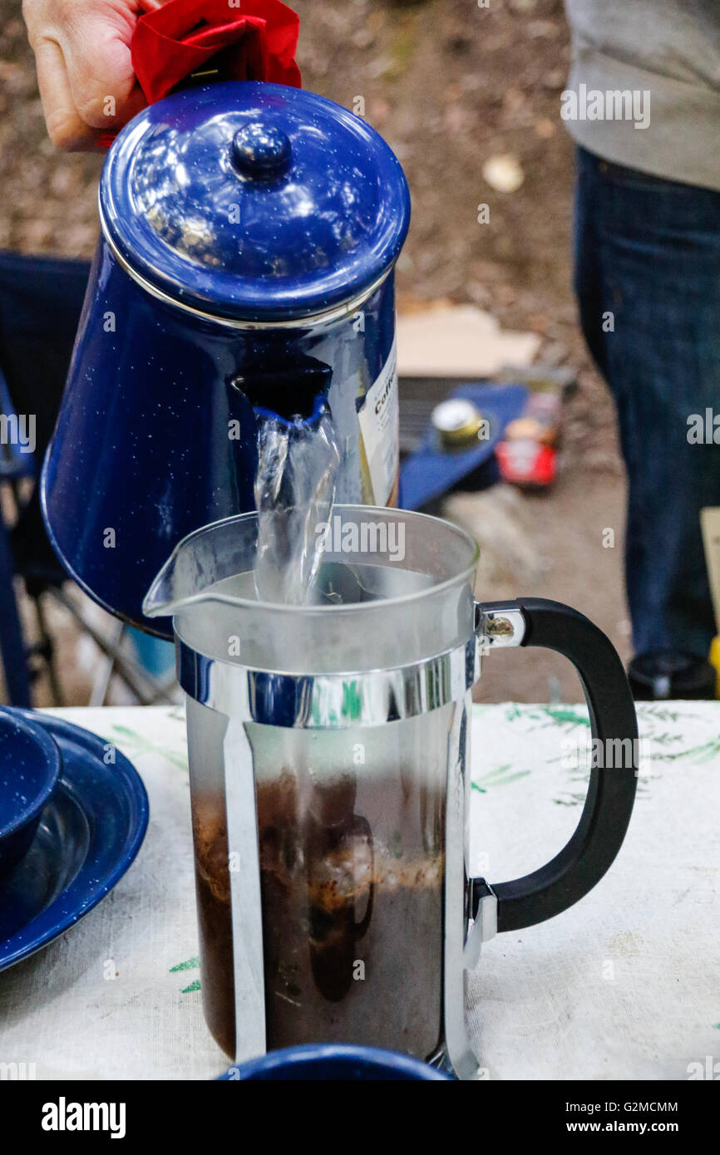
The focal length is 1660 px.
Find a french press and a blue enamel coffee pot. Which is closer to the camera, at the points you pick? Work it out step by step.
French press: pixel (362, 783), depth ≈ 57.9 cm
Blue enamel coffee pot: pixel (222, 322), depth ≈ 64.7 cm
Compare the depths: 57.9 < 64.7
Closer: french press
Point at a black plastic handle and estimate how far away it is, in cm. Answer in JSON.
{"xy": [604, 769], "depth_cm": 62.6}
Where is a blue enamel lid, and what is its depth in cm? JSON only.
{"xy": [253, 201], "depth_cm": 64.9}
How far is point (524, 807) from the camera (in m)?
0.80
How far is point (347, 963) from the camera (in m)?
0.59
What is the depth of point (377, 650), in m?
0.57
